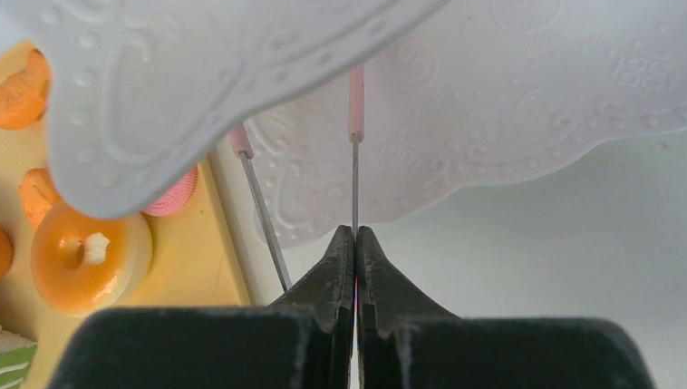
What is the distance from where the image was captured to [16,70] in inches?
10.79

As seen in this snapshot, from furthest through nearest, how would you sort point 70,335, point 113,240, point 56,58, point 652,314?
point 70,335 → point 113,240 → point 652,314 → point 56,58

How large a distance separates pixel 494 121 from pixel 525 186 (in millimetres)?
31

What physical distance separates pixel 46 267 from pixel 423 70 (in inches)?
8.70

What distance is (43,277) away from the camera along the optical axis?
21.4cm

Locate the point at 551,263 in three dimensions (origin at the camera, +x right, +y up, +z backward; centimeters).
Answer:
(8.7, -2.9, -16.0)

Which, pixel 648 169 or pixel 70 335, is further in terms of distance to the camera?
pixel 70 335

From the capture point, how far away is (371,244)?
0.12 meters

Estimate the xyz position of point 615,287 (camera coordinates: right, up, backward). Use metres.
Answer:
(0.110, -0.038, -0.152)

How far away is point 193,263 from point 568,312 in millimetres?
188

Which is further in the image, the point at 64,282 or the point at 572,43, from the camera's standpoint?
the point at 64,282

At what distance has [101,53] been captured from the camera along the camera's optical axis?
0.07m

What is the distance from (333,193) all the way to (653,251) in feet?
0.45

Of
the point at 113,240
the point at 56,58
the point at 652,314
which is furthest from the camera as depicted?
the point at 113,240

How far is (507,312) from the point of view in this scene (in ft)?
0.54

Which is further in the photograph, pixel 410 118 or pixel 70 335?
pixel 70 335

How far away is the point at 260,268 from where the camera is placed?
207 millimetres

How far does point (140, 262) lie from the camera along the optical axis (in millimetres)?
211

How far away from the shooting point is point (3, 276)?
0.27 m

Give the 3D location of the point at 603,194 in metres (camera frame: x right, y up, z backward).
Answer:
(0.106, 0.000, -0.154)

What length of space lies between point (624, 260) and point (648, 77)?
74 mm

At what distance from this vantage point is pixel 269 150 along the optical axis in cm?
20.8

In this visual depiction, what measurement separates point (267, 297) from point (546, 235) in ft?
0.45
